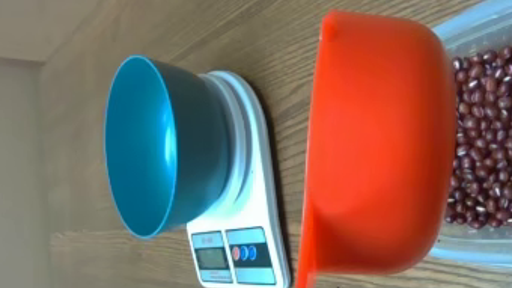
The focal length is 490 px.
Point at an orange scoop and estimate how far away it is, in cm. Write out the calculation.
Position in the image: (384, 91)
Opposite edges: (305, 202), (443, 215)
Size in the image = sqrt((443 - 305)**2 + (215 - 202)**2) = 139 px
True size ~ 2.6 cm
Depth = focal length * true size / size in the image = 490 * 2.6 / 139 = 9.2 cm
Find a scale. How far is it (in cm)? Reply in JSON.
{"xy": [241, 261], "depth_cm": 47.7}
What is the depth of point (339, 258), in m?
0.090
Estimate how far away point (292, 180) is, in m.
0.442
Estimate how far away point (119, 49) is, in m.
0.737
